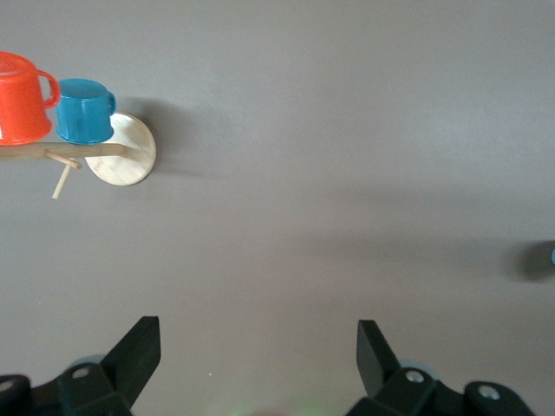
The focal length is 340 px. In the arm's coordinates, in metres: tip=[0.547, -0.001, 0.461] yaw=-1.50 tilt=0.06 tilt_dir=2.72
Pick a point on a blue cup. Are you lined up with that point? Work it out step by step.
Blue cup: at (85, 107)
Going straight down, the gripper lands at: (282, 209)
Gap right in the image ≈ -0.259 m
Gap up in the image ≈ 0.164 m
Image right, in the arm's axes = (cos(yaw), sin(yaw)) = (cos(-1.50), sin(-1.50)) = (0.071, -0.997)
Image up, in the arm's axes = (-sin(yaw), cos(yaw)) = (0.997, 0.071)
Move = gap right · image right + gap up · image up = -0.259 · (0.071, -0.997) + 0.164 · (0.997, 0.071) = (0.145, 0.270) m
New position = tip + move = (0.547, -0.001) + (0.145, 0.270) = (0.692, 0.269) m
Length of the move = √(0.145² + 0.270²) = 0.306 m
Lined up (within 0.02 m)? 0.306 ≥ 0.02, so no
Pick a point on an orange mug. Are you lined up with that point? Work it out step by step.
Orange mug: at (26, 123)
Going straight down, the gripper lands at: (282, 209)
Gap right in the image ≈ -0.254 m
Gap up in the image ≈ 0.129 m
Image right, in the arm's axes = (cos(yaw), sin(yaw)) = (cos(-1.50), sin(-1.50)) = (0.071, -0.997)
Image up, in the arm's axes = (-sin(yaw), cos(yaw)) = (0.997, 0.071)
Move = gap right · image right + gap up · image up = -0.254 · (0.071, -0.997) + 0.129 · (0.997, 0.071) = (0.111, 0.262) m
New position = tip + move = (0.547, -0.001) + (0.111, 0.262) = (0.658, 0.261) m
Length of the move = √(0.111² + 0.262²) = 0.285 m
Lined up (within 0.02 m)? 0.285 ≥ 0.02, so no
